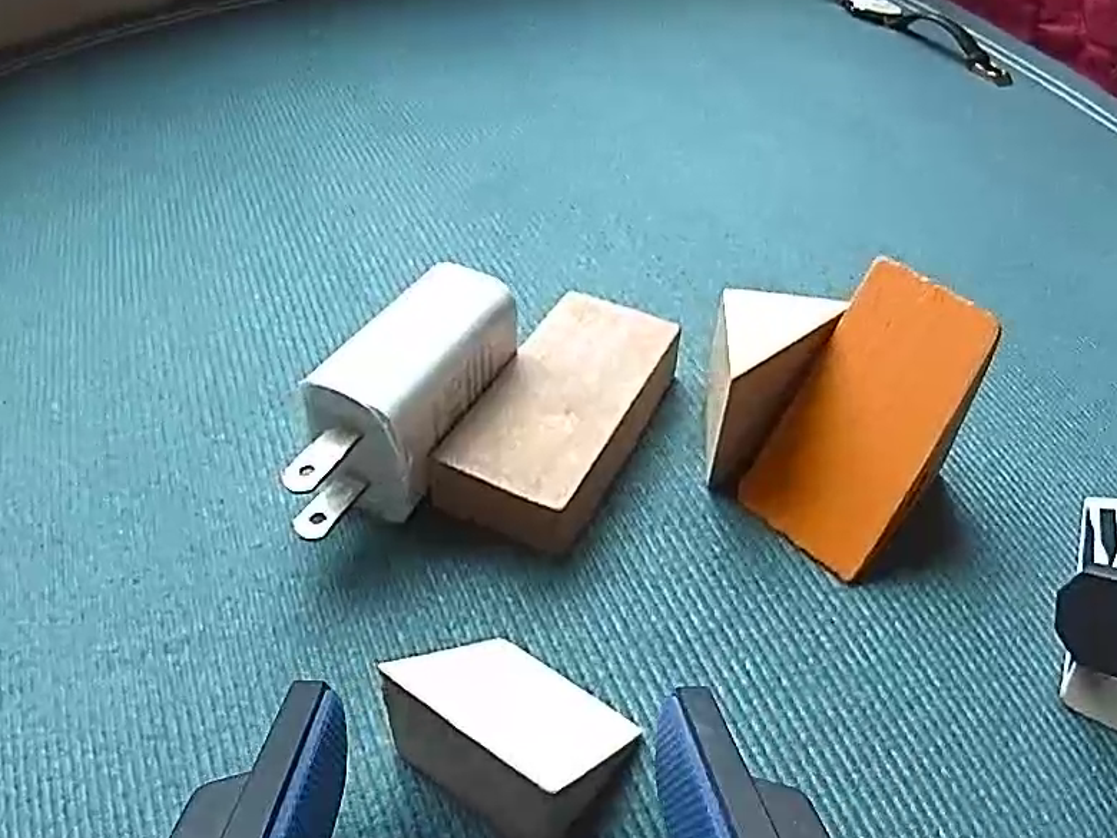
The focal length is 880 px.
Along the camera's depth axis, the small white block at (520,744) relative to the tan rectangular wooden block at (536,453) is closer.
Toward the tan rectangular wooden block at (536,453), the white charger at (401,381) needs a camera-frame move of 2 cm right, 1 cm down and 1 cm forward.
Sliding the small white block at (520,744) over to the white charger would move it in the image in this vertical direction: up.
